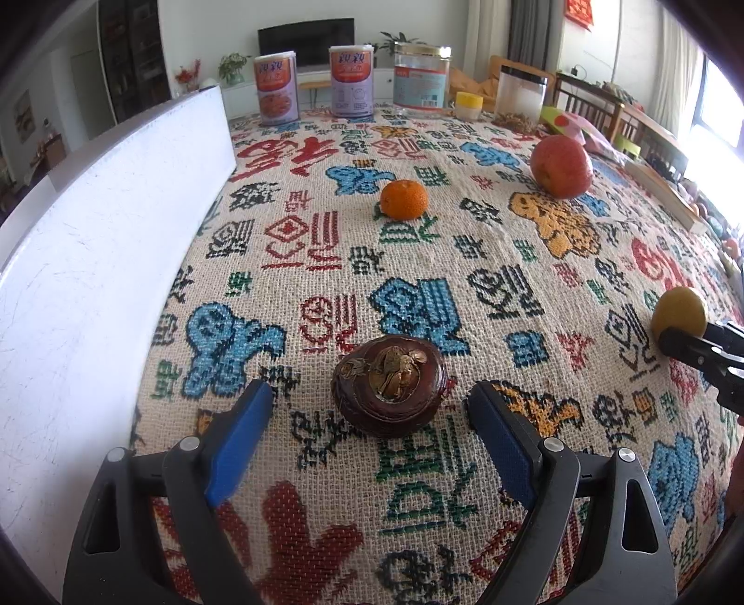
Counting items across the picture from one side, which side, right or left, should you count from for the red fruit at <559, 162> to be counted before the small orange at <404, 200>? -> right
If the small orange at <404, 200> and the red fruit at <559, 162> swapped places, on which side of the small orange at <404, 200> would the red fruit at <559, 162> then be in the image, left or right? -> left
